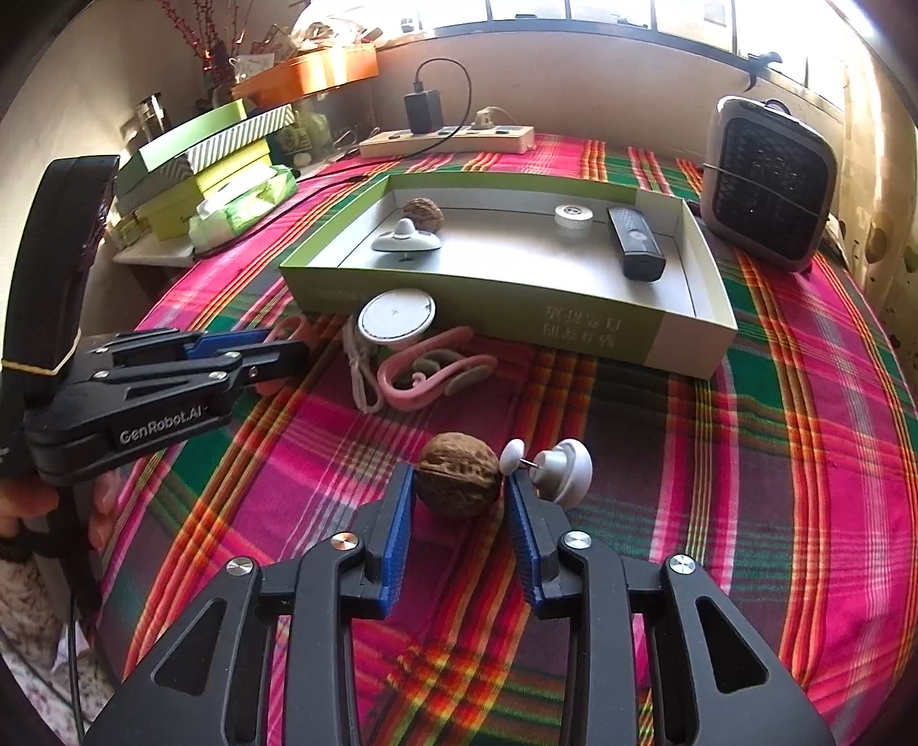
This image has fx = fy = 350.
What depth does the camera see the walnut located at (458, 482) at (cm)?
10.8cm

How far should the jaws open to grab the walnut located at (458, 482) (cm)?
2.8cm

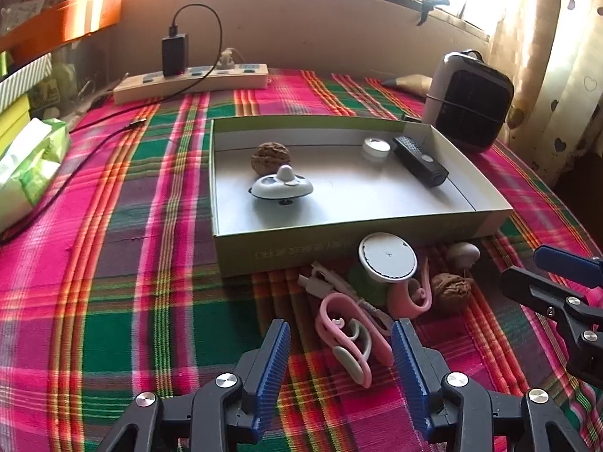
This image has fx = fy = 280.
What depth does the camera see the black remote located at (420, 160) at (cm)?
25.6cm

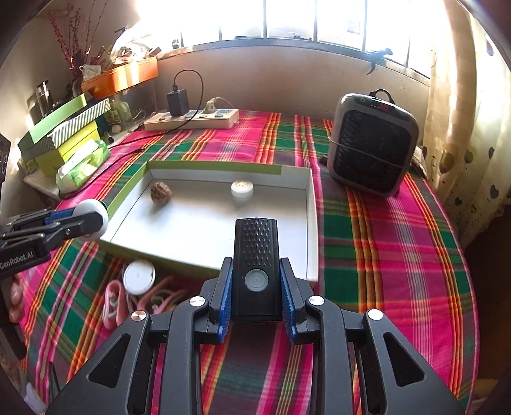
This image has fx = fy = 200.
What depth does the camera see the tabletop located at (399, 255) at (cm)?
18.5cm

